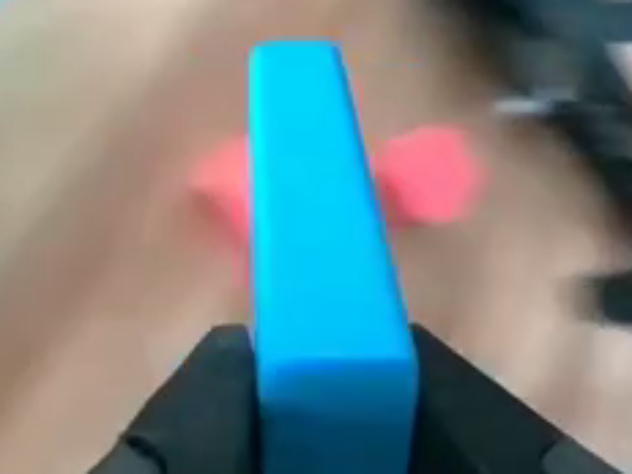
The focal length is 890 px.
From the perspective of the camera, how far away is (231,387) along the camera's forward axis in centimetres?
8.6

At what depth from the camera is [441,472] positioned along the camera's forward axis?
0.256ft

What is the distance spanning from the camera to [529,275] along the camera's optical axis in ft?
1.511

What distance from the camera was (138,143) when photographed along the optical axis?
1.028 ft

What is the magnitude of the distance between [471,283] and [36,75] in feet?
0.752

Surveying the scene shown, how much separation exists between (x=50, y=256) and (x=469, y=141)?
237 millimetres

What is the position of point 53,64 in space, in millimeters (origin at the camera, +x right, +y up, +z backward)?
(-90, 59, -295)

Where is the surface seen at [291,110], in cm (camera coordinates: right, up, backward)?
(-0.4, 1.8, -12.9)

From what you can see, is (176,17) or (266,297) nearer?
(266,297)

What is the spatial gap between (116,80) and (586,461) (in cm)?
26.5

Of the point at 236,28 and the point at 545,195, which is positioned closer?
the point at 236,28

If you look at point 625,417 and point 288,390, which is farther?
point 625,417

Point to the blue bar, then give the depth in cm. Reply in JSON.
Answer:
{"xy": [321, 278], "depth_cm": 9.6}

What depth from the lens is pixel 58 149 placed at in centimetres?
29.1

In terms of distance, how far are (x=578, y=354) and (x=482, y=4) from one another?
0.188 meters

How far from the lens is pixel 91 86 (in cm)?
30.4

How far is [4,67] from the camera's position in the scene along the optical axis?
0.283 metres

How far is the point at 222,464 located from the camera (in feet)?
0.232
